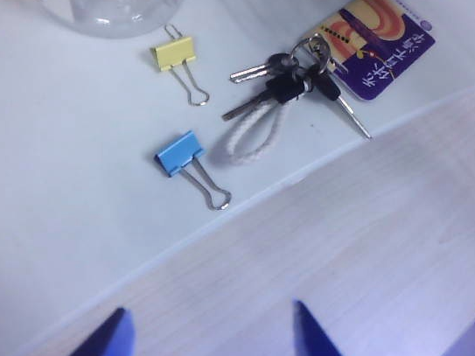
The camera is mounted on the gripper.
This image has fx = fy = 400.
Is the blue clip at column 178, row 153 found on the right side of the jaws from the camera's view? No
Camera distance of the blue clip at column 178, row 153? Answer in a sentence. From the lens, the blue clip at column 178, row 153 is about 0.226 m away.
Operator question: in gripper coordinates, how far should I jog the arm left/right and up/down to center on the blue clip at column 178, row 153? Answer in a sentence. It's 0.033 m left and 0.029 m down in the gripper's frame.
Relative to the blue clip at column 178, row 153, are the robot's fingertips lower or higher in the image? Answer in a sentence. In the image, the robot's fingertips appear lower than the blue clip at column 178, row 153.
